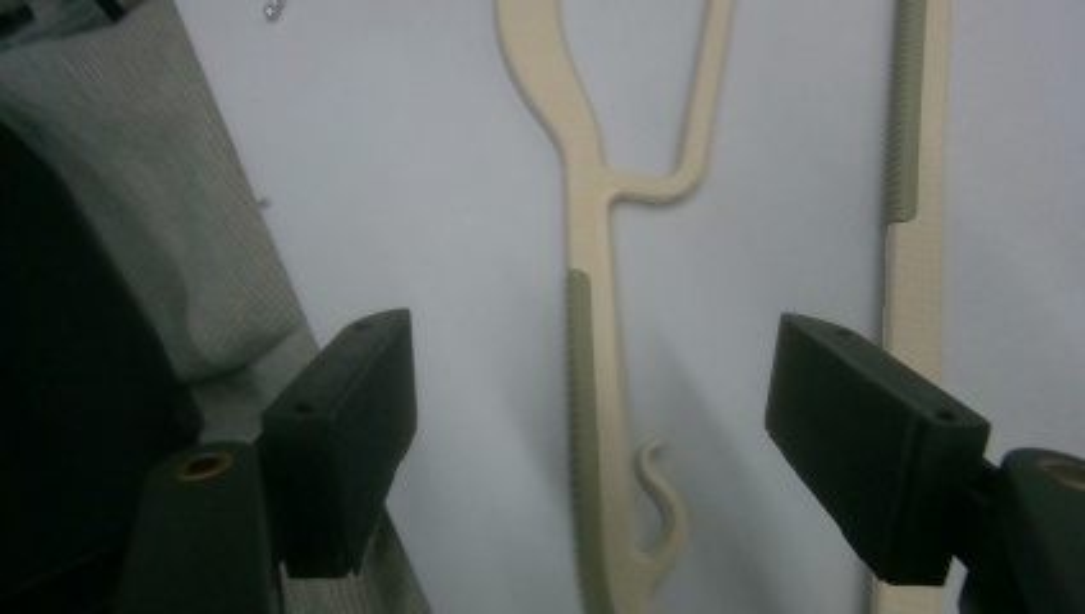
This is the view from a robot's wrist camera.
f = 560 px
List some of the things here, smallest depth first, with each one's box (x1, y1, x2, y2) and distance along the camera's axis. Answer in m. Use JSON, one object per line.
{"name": "beige plastic dressing stick", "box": [496, 0, 729, 614], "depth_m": 0.119}
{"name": "beige plastic strip", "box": [873, 0, 949, 614], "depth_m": 0.132}
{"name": "gray fabric", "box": [0, 0, 430, 611], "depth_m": 0.224}

